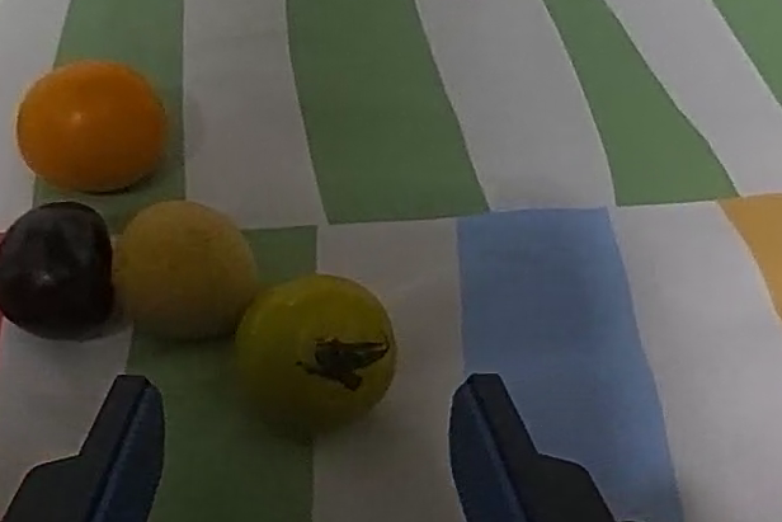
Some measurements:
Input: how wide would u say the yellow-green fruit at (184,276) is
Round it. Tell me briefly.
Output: 3 centimeters, roughly.
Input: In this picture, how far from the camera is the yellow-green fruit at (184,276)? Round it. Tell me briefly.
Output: The depth is 15 centimeters.
